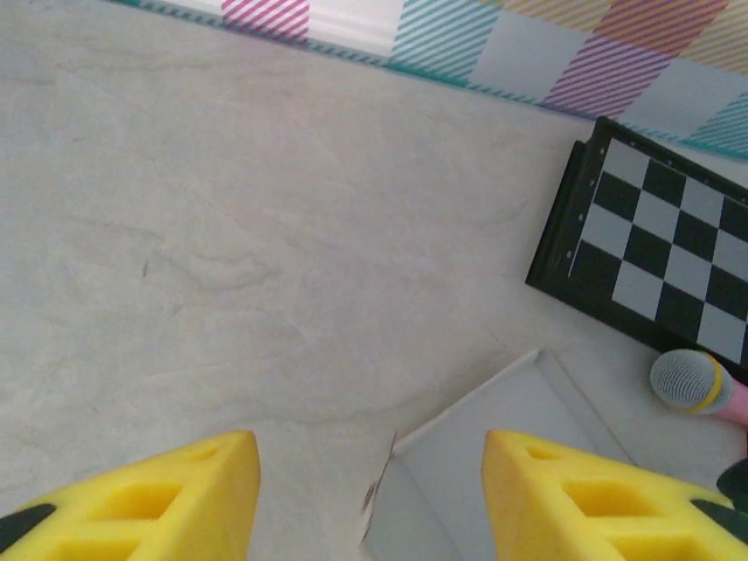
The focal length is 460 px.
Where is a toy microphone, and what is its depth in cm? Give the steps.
Pixel: (690, 380)
Edges: (695, 412), (709, 355)
Size in pixels = √((709 - 695)² + (412 - 355)²) = 59 px
Physical size ≈ 4.7 cm
Distance from the camera = focal length · physical size / size in pixels = 460 · 4.7 / 59 = 36.6 cm
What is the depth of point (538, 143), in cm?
46.8
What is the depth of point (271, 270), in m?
0.379
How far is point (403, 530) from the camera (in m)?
0.330
